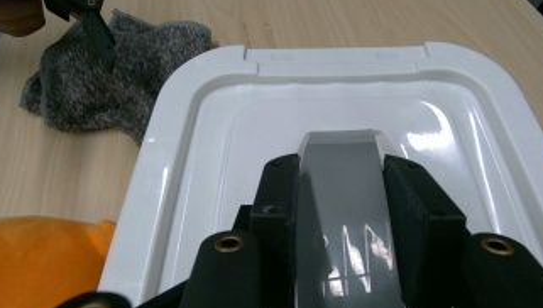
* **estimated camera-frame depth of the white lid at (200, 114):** 17.9 centimetres
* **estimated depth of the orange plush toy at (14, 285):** 16.7 centimetres
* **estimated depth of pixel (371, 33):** 39.6 centimetres
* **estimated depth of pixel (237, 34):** 40.7 centimetres
